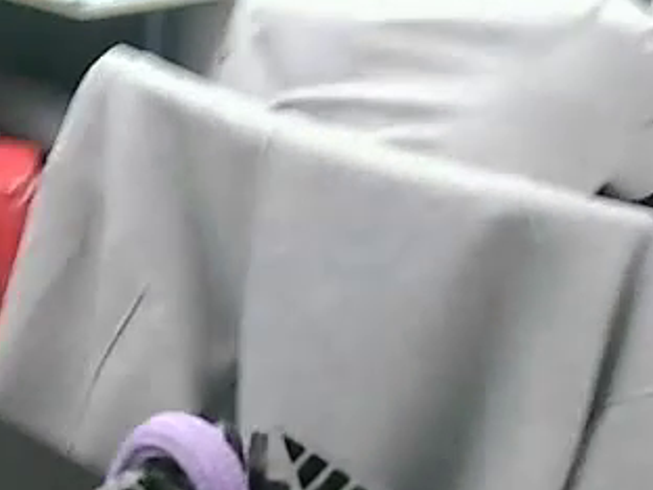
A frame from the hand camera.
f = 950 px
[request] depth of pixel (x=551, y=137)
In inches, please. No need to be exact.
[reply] 34 in
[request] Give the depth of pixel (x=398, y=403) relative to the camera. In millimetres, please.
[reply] 675 mm
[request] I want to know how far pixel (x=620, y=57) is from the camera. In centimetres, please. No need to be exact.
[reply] 88 cm
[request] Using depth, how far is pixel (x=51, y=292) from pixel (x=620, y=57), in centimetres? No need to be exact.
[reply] 55 cm
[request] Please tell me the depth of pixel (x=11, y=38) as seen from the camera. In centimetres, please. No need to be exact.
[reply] 191 cm
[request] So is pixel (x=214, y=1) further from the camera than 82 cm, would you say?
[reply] yes
